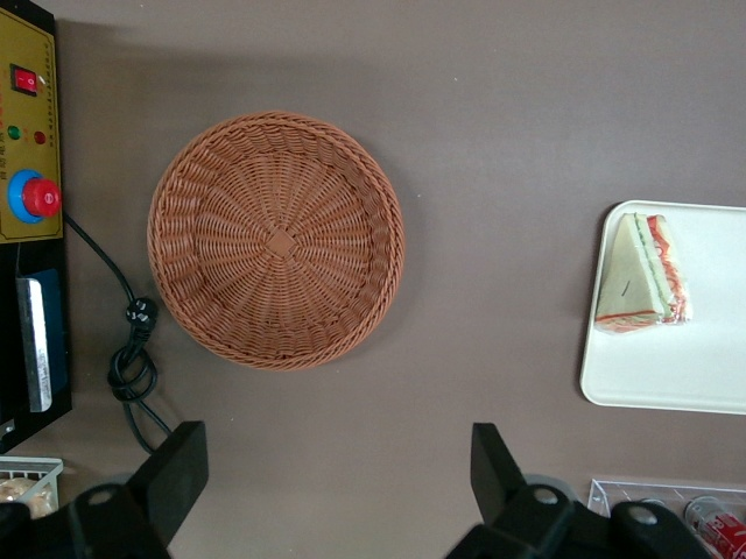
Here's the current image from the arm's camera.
**Question:** Find the round reddish-brown basket and give the pixel.
**Answer:** (279, 240)

